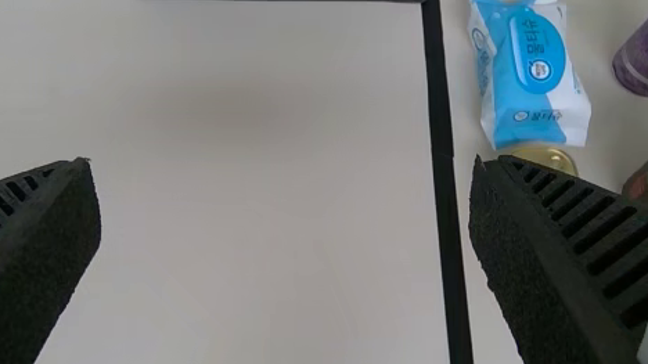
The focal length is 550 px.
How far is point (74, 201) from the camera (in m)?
0.10
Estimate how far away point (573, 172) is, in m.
0.42
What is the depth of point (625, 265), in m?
0.08
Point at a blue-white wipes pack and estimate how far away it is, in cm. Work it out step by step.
Position in the image: (536, 103)
Endpoints: (478, 77), (570, 64)
Size in pixels = sqrt((570 - 478)^2 + (77 - 64)^2) = 93 px
Physical size ≈ 7.5 cm
Distance = focal length * physical size / size in pixels = 550 * 7.5 / 93 = 44.4 cm
